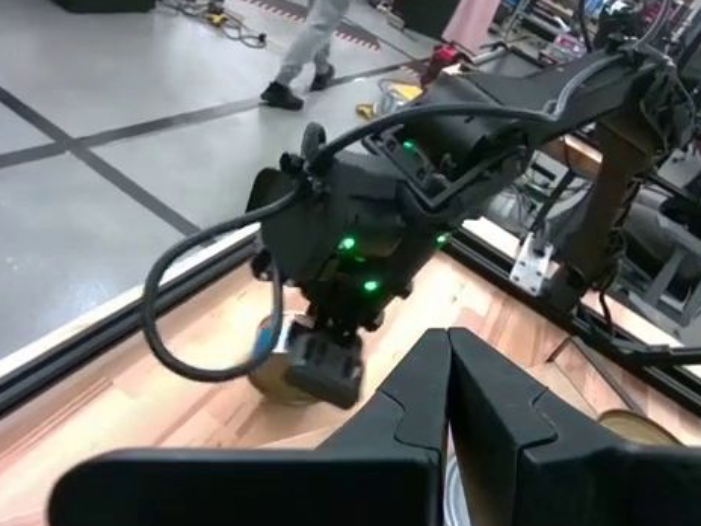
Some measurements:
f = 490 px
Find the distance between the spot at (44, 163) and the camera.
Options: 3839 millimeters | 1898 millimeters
1898 millimeters
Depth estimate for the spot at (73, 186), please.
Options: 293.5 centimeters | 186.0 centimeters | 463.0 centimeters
186.0 centimeters
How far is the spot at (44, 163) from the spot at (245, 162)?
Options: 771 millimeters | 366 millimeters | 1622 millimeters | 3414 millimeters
771 millimeters
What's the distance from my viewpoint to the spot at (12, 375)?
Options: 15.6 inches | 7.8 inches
15.6 inches
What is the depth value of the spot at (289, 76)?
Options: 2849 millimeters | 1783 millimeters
2849 millimeters
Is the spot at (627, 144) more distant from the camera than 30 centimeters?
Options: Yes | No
Yes
